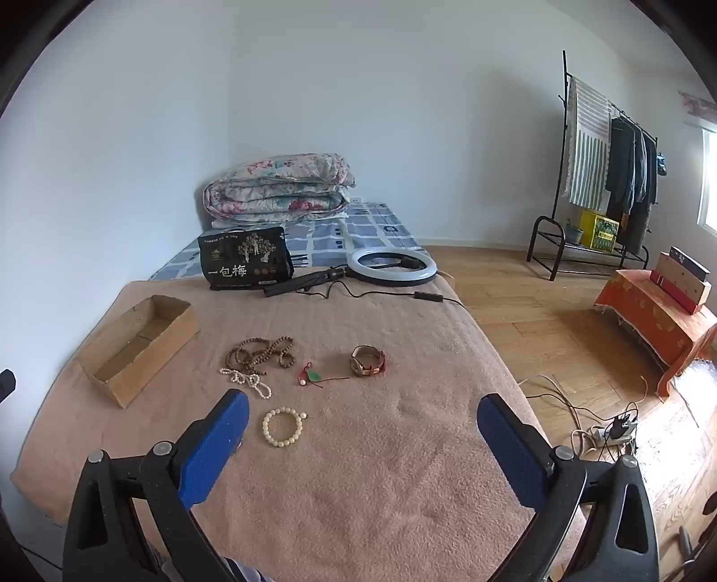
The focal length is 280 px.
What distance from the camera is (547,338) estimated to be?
3.348 ft

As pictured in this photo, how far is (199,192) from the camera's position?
1.125 metres

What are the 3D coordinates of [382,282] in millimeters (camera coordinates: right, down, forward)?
(53, -71, 684)

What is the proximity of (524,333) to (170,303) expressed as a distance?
1.271 metres

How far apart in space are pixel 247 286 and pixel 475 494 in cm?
65.3

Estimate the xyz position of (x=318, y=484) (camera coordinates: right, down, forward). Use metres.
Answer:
(-0.049, 0.204, 0.277)

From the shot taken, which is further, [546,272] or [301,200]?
[546,272]

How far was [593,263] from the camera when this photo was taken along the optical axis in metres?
1.854

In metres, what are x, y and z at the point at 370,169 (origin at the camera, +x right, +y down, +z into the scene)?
(0.062, -0.904, 1.594)

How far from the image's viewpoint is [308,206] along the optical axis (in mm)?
1243

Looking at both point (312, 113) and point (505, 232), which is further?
point (505, 232)

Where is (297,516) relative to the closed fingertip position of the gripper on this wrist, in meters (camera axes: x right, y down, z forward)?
(-0.072, 0.193, 0.111)

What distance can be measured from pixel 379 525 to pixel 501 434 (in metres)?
0.243

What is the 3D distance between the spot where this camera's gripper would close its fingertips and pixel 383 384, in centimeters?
30.1

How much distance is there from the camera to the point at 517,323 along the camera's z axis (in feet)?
3.675

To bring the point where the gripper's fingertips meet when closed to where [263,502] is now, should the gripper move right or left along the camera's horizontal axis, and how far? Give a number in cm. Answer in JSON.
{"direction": "left", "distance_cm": 11.3}

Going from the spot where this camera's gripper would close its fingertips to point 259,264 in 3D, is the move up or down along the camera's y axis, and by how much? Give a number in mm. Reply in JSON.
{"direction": "up", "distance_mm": 150}

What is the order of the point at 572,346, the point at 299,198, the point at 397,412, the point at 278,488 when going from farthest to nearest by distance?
the point at 299,198
the point at 572,346
the point at 397,412
the point at 278,488

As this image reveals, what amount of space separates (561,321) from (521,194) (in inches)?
44.31

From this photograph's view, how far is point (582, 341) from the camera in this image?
0.990 m

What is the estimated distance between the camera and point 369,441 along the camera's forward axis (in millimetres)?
332

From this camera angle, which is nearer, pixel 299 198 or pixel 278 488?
pixel 278 488

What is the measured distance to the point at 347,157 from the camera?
1.539 metres

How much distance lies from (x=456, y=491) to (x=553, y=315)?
127.9 cm

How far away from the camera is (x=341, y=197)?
1238 millimetres

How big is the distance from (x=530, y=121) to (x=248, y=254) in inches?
84.17

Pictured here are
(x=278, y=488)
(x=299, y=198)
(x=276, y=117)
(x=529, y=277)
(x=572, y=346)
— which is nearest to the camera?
(x=278, y=488)
